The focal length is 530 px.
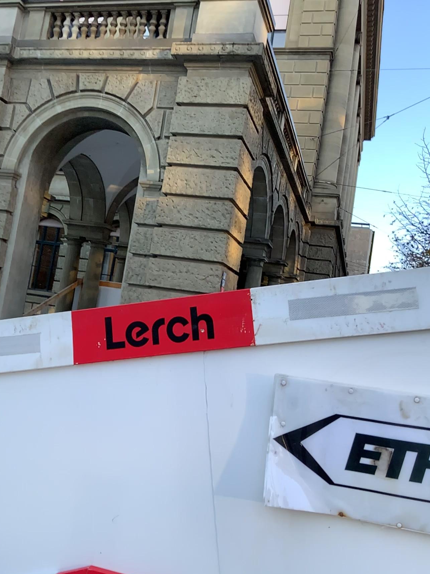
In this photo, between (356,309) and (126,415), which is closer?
(356,309)

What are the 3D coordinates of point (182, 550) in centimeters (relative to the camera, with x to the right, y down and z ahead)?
(-8, 66, 134)

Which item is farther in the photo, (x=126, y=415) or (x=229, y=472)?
(x=126, y=415)

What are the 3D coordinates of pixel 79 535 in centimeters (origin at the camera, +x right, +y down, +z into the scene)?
(-35, 65, 141)

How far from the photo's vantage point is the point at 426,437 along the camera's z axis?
1.20m

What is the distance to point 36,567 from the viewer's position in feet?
4.69

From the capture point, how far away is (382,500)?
48.6 inches

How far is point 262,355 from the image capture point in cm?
135

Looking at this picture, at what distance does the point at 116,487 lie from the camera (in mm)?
1395

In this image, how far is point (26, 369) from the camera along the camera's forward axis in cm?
149

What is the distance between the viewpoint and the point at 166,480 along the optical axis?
4.49ft

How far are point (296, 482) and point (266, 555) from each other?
197 mm

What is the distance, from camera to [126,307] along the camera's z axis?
4.71 ft

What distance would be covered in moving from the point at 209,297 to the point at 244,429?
348 mm

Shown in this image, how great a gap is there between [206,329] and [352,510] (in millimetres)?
545

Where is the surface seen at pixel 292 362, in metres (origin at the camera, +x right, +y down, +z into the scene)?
(0.19, 0.19, 1.33)

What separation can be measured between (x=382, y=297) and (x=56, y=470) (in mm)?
962

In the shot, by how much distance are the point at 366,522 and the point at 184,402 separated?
1.70ft

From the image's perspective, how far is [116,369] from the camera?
143 centimetres

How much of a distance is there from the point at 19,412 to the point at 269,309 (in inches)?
29.8
